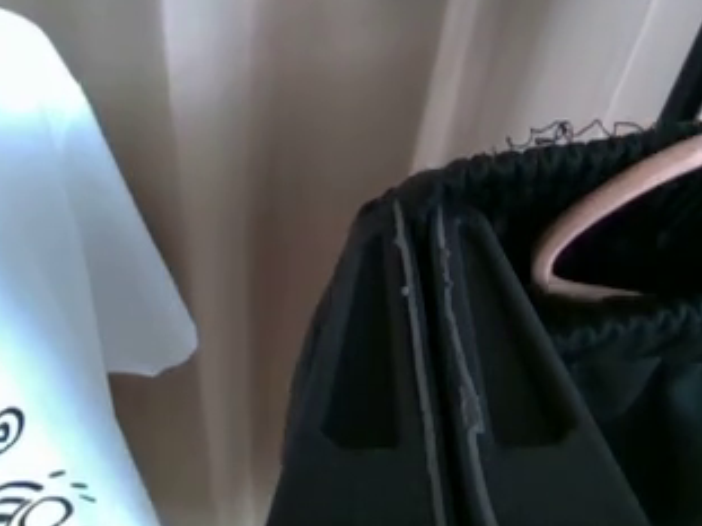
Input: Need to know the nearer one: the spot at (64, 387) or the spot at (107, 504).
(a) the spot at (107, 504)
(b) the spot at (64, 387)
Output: b
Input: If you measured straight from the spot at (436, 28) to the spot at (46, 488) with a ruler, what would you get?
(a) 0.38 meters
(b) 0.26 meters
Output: a
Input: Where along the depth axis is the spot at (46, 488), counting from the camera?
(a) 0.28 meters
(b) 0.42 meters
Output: b
